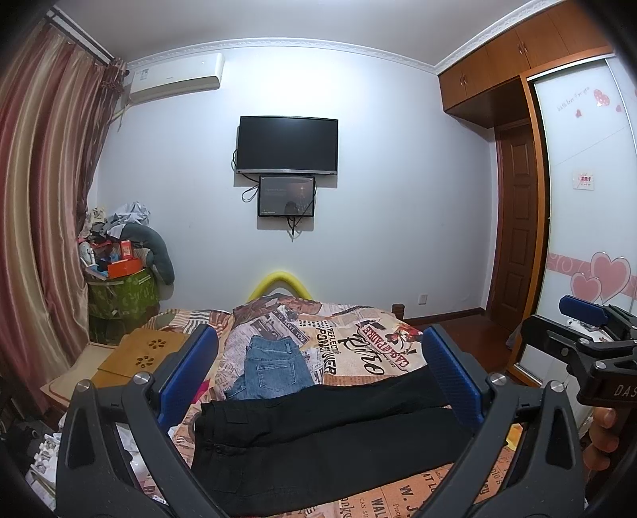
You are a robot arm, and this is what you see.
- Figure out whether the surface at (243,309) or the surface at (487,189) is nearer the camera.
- The surface at (243,309), by the look of it.
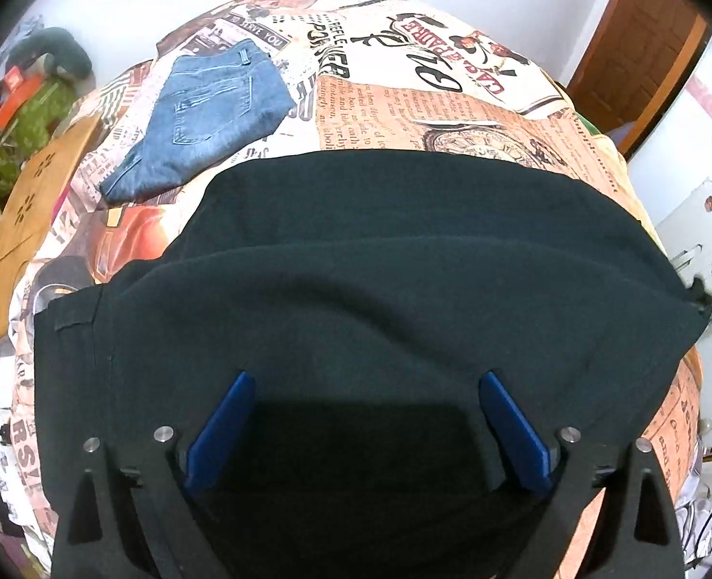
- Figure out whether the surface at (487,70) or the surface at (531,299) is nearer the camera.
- The surface at (531,299), by the look of it.
